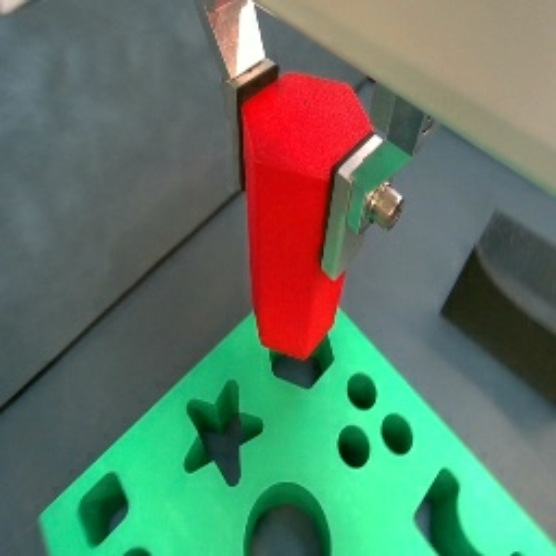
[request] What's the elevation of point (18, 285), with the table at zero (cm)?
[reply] 5.1 centimetres.
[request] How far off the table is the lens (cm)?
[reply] 28.0 centimetres.
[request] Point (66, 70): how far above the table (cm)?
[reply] 12.7 centimetres.
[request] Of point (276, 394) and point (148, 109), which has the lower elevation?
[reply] Point (276, 394).
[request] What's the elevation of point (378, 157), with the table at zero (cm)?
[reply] 21.3 centimetres.
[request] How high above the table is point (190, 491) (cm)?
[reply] 4.9 centimetres.
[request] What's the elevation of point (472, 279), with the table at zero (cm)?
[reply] 5.0 centimetres.
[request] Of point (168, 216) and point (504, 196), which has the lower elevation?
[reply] Point (504, 196).
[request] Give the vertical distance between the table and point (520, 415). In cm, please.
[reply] 0.0 centimetres.
